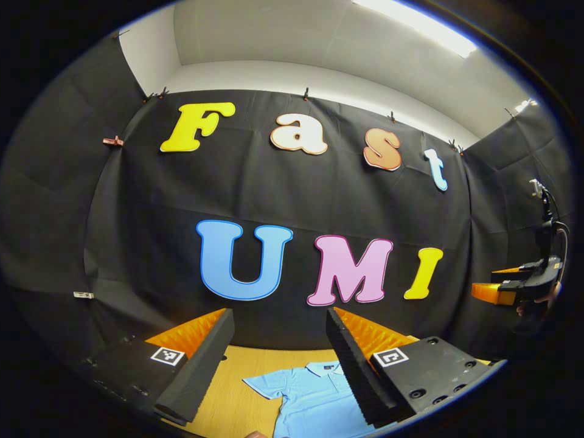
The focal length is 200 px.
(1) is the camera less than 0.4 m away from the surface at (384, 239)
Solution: No.
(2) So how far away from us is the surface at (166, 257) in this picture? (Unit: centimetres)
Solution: 56.4 cm.
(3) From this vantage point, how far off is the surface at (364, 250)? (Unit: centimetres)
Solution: 68.2 cm.
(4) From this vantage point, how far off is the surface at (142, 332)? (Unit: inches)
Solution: 18.6 in.
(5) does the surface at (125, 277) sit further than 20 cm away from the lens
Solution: Yes.
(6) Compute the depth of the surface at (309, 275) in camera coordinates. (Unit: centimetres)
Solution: 63.9 cm.
